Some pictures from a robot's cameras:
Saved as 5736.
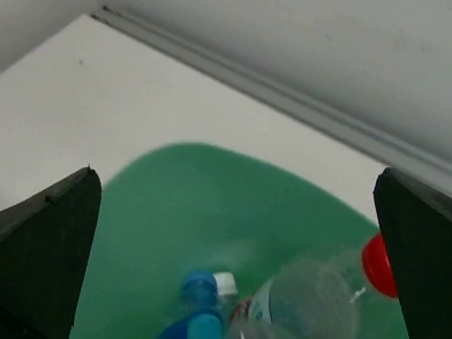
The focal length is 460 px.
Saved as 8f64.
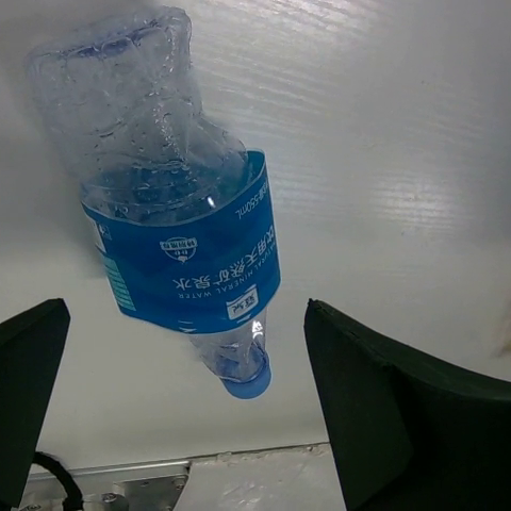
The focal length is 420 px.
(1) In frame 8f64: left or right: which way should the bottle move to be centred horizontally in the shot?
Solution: right
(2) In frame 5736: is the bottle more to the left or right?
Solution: right
